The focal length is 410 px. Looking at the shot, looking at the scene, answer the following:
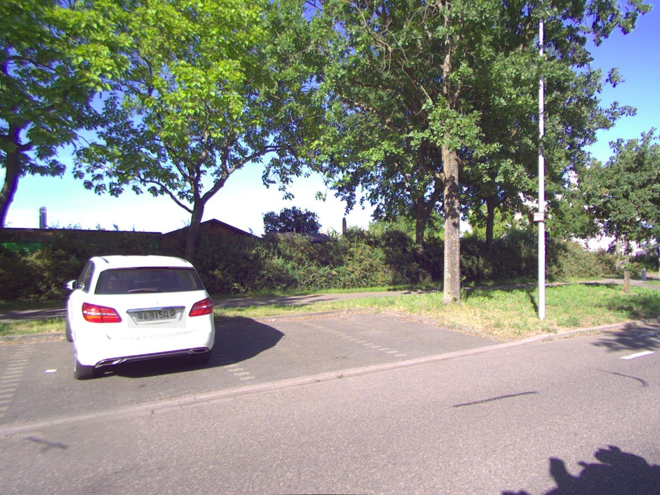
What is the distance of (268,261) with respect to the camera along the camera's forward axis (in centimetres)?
1586

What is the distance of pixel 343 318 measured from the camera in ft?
32.0

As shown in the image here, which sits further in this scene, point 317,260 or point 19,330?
point 317,260

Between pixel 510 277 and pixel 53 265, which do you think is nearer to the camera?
pixel 53 265

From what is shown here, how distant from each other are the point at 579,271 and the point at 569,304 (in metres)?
19.0

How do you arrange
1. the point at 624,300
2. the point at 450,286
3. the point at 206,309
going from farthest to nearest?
the point at 624,300 > the point at 450,286 > the point at 206,309

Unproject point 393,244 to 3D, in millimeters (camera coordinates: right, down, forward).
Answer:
(3222, -150, 20506)

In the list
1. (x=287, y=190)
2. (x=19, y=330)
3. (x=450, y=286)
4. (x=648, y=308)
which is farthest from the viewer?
(x=287, y=190)

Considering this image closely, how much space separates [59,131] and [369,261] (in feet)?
41.7

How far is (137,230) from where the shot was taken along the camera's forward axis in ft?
48.9

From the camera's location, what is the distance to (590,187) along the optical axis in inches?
588

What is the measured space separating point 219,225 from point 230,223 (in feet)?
1.62

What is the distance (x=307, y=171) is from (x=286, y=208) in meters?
8.28

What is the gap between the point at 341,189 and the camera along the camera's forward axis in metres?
22.0

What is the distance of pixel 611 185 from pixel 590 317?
8.35 metres

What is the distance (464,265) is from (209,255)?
43.9 feet

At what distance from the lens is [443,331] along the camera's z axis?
862cm

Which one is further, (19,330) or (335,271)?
(335,271)

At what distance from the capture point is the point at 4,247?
12.1 m

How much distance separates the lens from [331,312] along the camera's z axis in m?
10.8

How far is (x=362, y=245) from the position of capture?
63.1 feet

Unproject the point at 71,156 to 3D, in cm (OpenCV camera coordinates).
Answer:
(-981, -332, 1531)

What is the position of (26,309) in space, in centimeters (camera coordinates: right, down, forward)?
(-763, 148, 1012)
